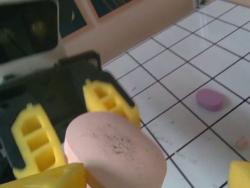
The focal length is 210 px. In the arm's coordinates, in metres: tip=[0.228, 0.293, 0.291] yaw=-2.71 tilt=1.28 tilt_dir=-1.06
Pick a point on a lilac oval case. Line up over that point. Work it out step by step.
Lilac oval case: pixel (210, 99)
Going straight down, the gripper lands at: (163, 183)
Error right in the picture ≈ 0.055 m
Error up in the picture ≈ 0.268 m
Picture right, in the arm's axes = (cos(yaw), sin(yaw)) = (cos(-2.71), sin(-2.71)) = (-0.908, -0.418)
Picture up, in the arm's axes = (-sin(yaw), cos(yaw)) = (0.418, -0.908)
Move = error right × picture right + error up × picture up = 0.055 × (-0.908, -0.418) + 0.268 × (0.418, -0.908) = (0.062, -0.266) m
New position = tip + move = (0.228, 0.293) + (0.062, -0.266) = (0.290, 0.027) m
Length of the move = √(0.062² + (-0.266)²) = 0.273 m
Lined up before the move (within 0.02 m)? 0.273 ≥ 0.02, so no
